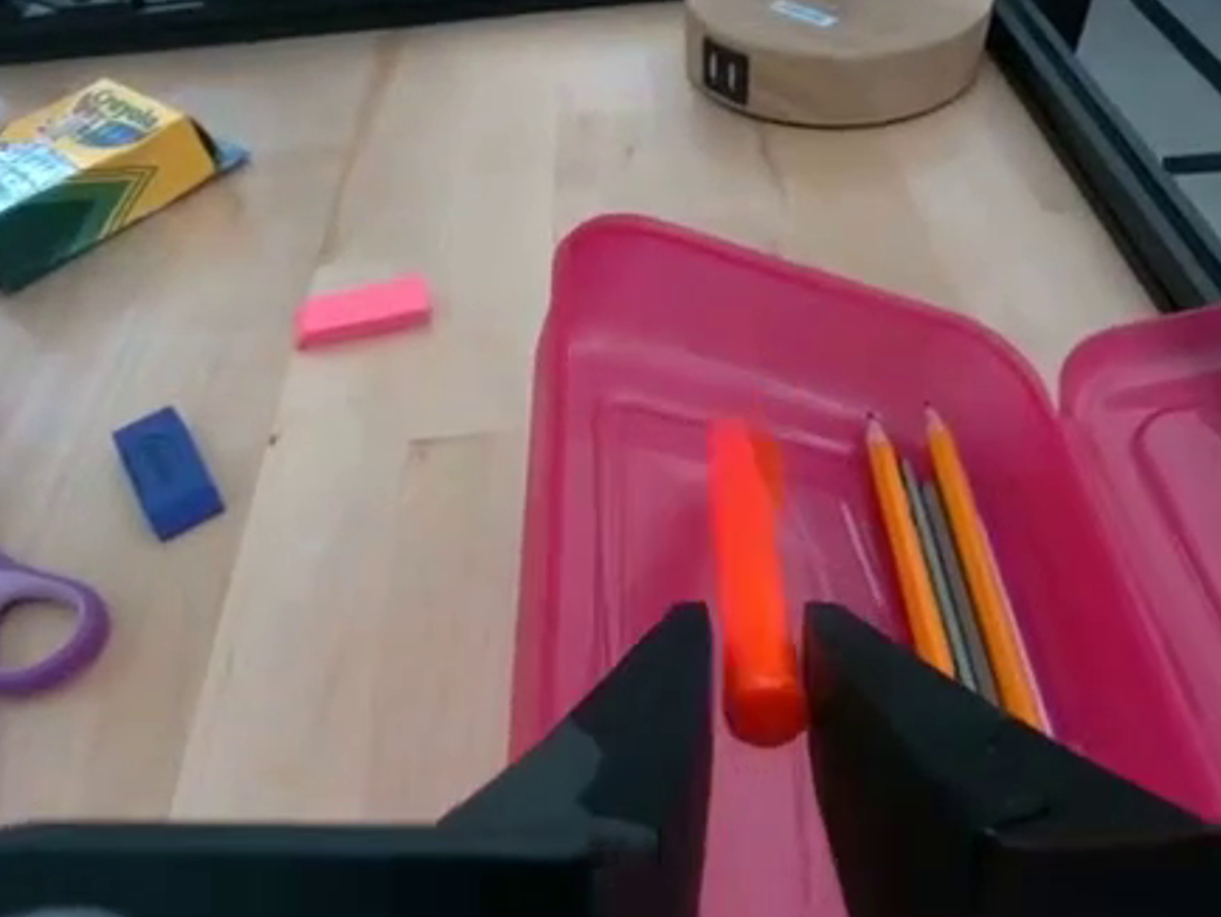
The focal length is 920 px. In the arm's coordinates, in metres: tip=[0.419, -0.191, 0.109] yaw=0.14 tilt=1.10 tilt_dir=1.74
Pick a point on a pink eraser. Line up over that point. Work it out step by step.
Pink eraser: pixel (367, 308)
Going straight down, the gripper lands at: (752, 638)
Error right in the image ~ -0.122 m
Error up in the image ~ 0.206 m
Image right, in the arm's axes = (cos(yaw), sin(yaw)) = (cos(0.14), sin(0.14)) = (0.990, 0.140)
Image up, in the arm's axes = (-sin(yaw), cos(yaw)) = (-0.140, 0.990)
Move = error right * image right + error up * image up = -0.122 * (0.990, 0.140) + 0.206 * (-0.140, 0.990) = (-0.150, 0.187) m
Target = tip + move = (0.419, -0.191) + (-0.150, 0.187) = (0.269, -0.004) m
Length of the move = sqrt((-0.150)**2 + 0.187**2) = 0.240 m
Lined up already (within 0.02 m)? 0.240 >= 0.02, so no
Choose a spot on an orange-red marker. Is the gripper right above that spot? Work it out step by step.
Orange-red marker: pixel (746, 603)
Going straight down, the gripper lands at: (752, 638)
Error right in the image ~ 0.000 m
Error up in the image ~ 0.005 m
Image right, in the arm's axes = (cos(yaw), sin(yaw)) = (cos(0.14), sin(0.14)) = (0.990, 0.140)
Image up, in the arm's axes = (-sin(yaw), cos(yaw)) = (-0.140, 0.990)
Move = error right * image right + error up * image up = 0.000 * (0.990, 0.140) + 0.005 * (-0.140, 0.990) = (-0.001, 0.005) m
Target = tip + move = (0.419, -0.191) + (-0.001, 0.005) = (0.418, -0.186) m
Length of the move = sqrt((-0.001)**2 + 0.005**2) = 0.005 m
Lined up (within 0.02 m)? 0.005 < 0.02, so yes
